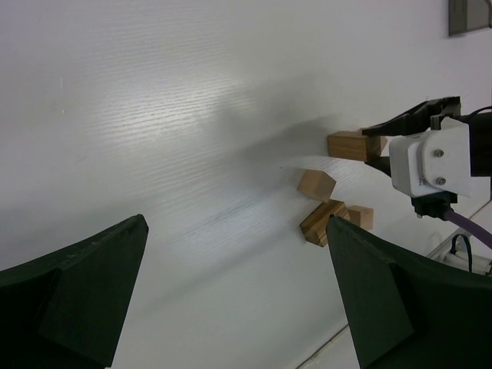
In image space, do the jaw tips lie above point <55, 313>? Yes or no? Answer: Yes
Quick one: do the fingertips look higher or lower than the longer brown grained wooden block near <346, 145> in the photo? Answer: Lower
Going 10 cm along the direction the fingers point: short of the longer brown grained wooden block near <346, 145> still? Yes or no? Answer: Yes
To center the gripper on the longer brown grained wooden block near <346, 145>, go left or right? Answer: Right
